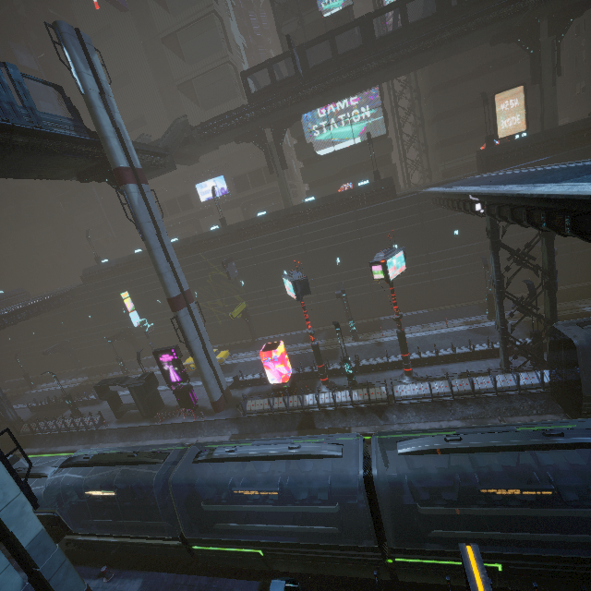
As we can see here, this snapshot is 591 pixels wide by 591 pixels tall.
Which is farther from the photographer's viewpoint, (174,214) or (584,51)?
(174,214)

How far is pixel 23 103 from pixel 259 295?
79.7 ft

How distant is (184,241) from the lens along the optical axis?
36.0 meters

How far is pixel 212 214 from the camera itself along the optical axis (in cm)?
4919

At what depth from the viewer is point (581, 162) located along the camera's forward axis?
1314 centimetres

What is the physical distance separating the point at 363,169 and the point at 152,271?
99.6ft

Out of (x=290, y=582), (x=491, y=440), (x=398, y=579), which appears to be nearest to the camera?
(x=290, y=582)

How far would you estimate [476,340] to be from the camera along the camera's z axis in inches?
933

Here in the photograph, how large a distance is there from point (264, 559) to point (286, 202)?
100 ft

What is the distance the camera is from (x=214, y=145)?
3466 cm

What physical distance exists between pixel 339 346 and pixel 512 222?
728 inches

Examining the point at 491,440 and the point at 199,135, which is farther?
the point at 199,135

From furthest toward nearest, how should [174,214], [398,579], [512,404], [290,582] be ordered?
[174,214] > [512,404] > [398,579] > [290,582]

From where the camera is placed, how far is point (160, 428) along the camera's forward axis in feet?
81.7

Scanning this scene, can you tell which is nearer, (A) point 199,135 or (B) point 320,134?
(A) point 199,135

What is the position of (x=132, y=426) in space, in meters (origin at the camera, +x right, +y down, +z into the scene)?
(-14.27, 11.44, 25.88)

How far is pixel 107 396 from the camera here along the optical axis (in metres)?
27.3

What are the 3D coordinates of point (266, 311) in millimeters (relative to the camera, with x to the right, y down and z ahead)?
(-3544, 1969, 36000)

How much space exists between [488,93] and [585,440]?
39.9m

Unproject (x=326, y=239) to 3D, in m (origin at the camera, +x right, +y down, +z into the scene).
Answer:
(3.29, -5.93, 31.39)

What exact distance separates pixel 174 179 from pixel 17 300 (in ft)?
104

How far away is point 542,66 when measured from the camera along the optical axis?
2603cm

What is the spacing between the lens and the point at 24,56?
4488cm
